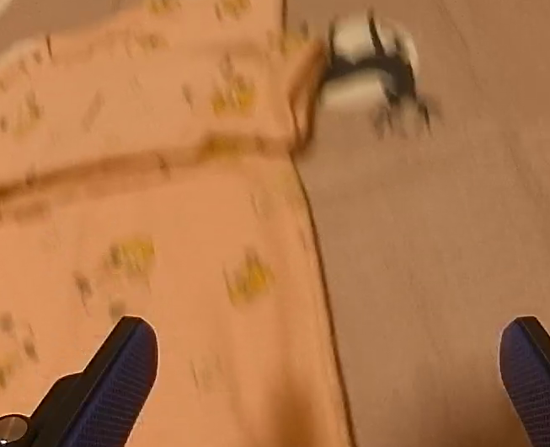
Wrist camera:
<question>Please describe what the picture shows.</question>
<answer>A peach-coloured cloth with small yellow and grey printed motifs lies partly folded on a brownish surface bearing a dark and pale design, with the gripper's fingers at the lower edges.</answer>
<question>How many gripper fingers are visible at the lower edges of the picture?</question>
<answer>Two</answer>
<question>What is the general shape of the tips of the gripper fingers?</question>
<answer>Rounded</answer>
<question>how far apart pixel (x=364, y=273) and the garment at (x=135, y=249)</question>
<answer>117mm</answer>
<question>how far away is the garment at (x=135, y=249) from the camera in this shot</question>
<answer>258mm</answer>
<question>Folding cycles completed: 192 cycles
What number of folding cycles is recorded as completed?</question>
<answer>192 cycles</answer>
